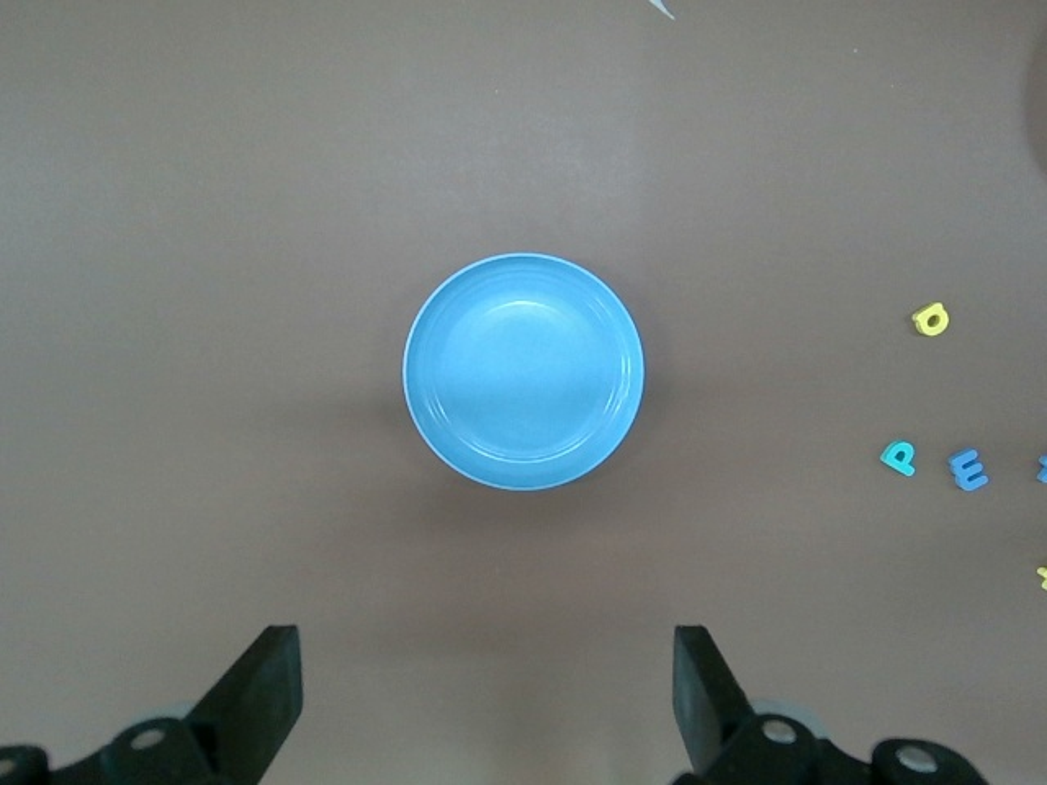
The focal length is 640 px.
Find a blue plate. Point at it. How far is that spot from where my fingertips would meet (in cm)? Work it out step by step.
Where the fingertips would meet: pixel (488, 639), depth ≈ 16.4 cm
Blue plate: pixel (521, 355), depth ≈ 53.5 cm
Ahead = object depth - fingertip depth = 53.5 - 16.4 = 37.1 cm
Right of the fingertips ≈ 0.4 cm
Down from the fingertips ≈ -9.9 cm
Distance = sqrt(ahead^2 + right^2 + down^2) = sqrt(37.1^2 + 0.4^2 + (-9.9)^2) = 38.4 cm
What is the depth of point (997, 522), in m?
0.583
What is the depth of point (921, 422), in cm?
56.2
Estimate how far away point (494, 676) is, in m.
0.603
